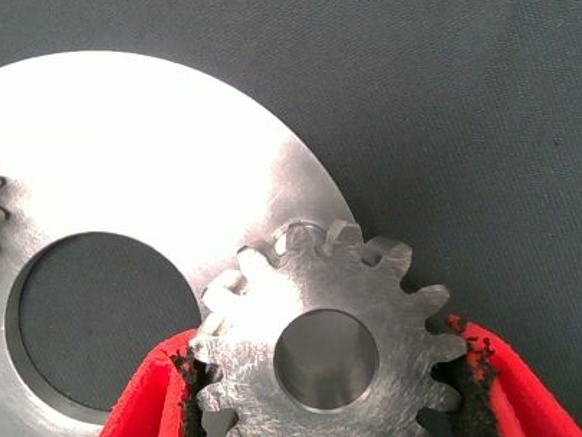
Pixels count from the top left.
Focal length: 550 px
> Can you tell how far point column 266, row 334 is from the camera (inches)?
about 3.2 inches
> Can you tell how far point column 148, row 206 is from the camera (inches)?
about 5.3 inches
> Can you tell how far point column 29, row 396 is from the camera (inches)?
about 5.7 inches
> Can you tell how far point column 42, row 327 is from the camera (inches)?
about 5.8 inches
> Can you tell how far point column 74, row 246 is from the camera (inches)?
about 5.6 inches
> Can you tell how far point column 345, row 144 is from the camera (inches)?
about 5.5 inches
